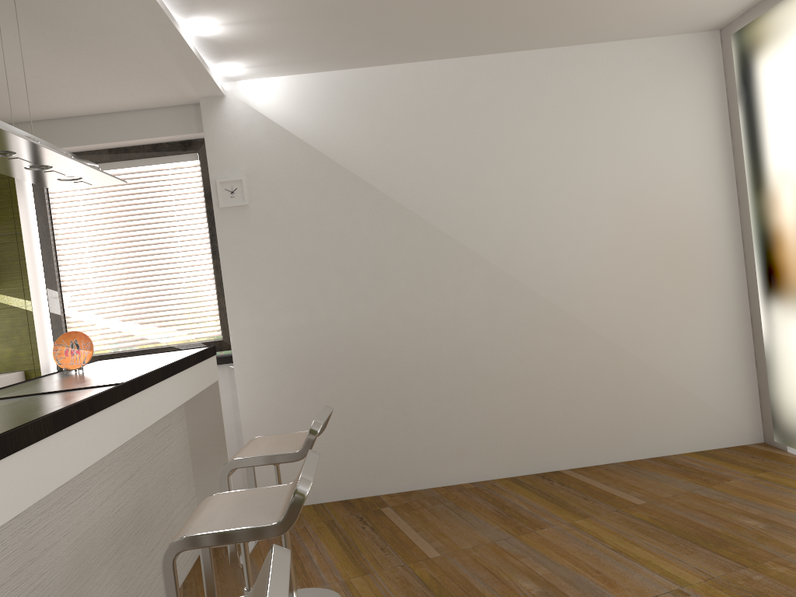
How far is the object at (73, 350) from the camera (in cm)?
319.5
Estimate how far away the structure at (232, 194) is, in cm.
437.9
